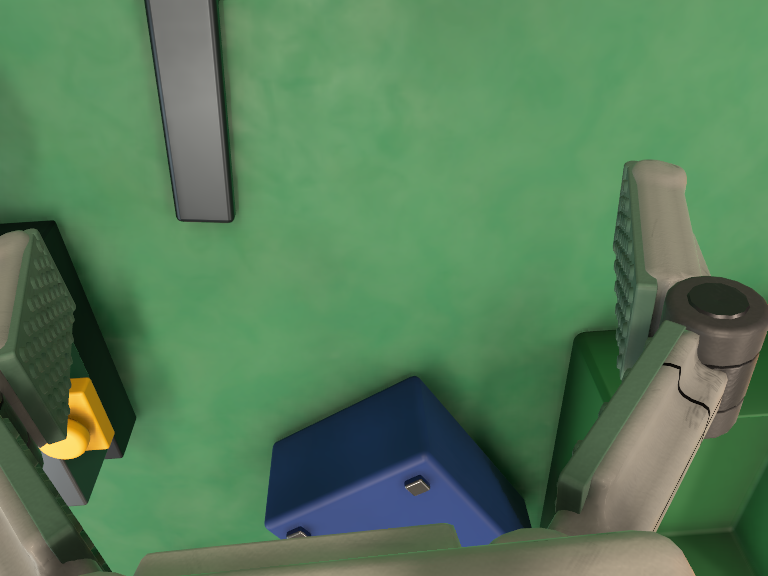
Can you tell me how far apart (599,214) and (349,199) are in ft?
0.53

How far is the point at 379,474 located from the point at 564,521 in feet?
1.18

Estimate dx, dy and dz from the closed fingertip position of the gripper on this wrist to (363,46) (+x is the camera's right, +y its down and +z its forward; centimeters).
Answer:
(0.1, -11.5, 17.7)

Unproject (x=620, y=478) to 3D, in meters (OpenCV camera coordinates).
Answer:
(0.031, 0.025, 0.083)

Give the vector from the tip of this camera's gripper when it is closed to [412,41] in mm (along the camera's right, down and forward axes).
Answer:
(27, -118, 177)

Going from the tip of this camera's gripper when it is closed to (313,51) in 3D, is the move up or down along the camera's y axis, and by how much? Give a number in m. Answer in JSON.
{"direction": "up", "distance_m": 0.112}

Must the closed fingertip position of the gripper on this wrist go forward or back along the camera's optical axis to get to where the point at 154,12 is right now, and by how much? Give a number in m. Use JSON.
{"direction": "forward", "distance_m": 0.151}

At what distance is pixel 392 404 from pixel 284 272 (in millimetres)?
130

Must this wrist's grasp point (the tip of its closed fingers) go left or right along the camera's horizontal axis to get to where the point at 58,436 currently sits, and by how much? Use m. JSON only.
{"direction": "left", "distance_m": 0.053}

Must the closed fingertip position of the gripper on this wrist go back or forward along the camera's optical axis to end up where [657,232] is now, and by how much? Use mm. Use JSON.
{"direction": "back", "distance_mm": 36}

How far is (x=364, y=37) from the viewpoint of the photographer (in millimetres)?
332

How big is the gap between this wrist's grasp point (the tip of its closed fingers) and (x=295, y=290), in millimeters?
276

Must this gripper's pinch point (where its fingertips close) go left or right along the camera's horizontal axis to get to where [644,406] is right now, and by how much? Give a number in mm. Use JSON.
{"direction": "right", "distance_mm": 49}

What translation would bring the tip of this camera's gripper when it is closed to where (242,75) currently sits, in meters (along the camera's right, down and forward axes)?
(-0.064, -0.102, 0.183)

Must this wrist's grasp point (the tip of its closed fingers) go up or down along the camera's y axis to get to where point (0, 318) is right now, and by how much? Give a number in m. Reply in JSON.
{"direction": "down", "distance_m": 0.019}

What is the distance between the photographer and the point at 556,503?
85 mm

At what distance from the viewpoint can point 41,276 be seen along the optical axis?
0.14 meters

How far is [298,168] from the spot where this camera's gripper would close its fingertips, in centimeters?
22.8

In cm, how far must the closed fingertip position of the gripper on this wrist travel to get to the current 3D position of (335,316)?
28.9

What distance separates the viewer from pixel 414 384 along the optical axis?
470 mm
